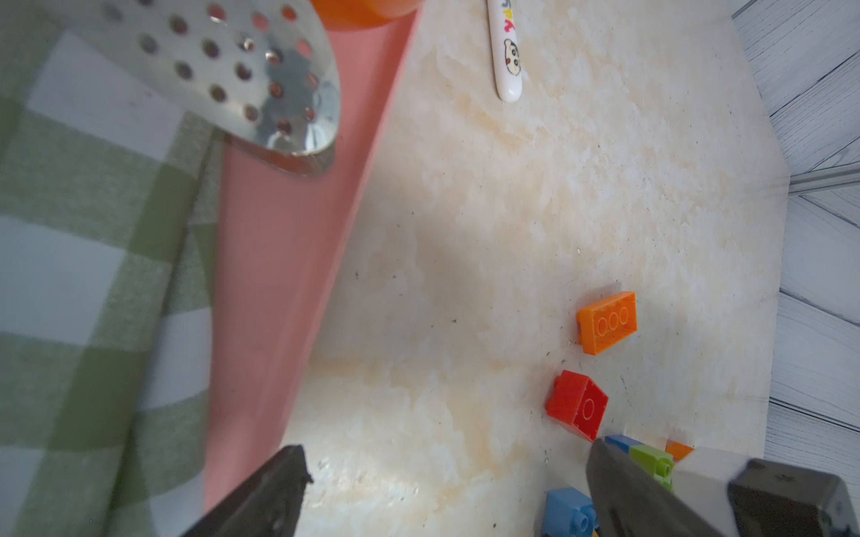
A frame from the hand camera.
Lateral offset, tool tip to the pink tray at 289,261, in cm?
5.8 left
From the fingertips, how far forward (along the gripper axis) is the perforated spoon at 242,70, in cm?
1.2
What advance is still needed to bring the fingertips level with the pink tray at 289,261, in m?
0.045
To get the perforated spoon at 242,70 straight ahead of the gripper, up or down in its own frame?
up
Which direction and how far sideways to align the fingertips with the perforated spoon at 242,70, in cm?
4.1 left
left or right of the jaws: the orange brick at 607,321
right
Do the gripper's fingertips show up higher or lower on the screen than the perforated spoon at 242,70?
Lower
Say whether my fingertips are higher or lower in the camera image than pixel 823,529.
Higher
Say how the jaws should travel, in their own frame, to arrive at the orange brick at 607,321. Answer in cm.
12.5 right, 3.7 down and 12.7 forward
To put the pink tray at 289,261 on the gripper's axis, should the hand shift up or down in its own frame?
up
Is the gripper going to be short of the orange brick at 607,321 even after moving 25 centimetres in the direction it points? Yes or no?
No
